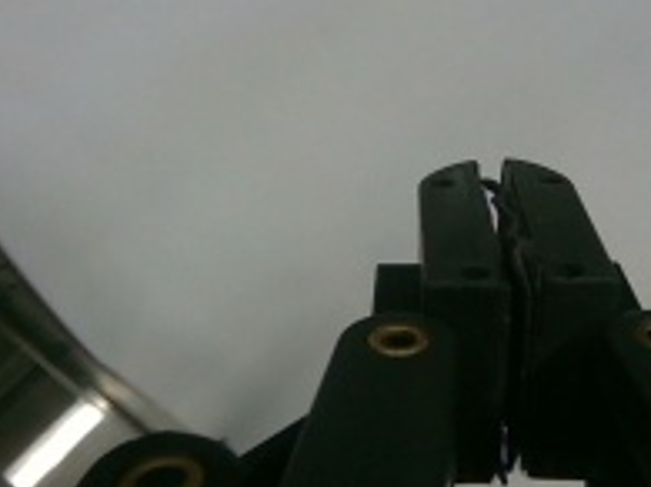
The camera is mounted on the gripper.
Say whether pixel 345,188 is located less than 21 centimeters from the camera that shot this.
nope

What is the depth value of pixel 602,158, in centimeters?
26.4 centimeters

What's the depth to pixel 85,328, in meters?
0.244 meters

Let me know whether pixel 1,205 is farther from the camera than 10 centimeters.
yep

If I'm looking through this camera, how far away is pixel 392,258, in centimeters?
24.9 centimeters

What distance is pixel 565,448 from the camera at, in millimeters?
81 millimeters

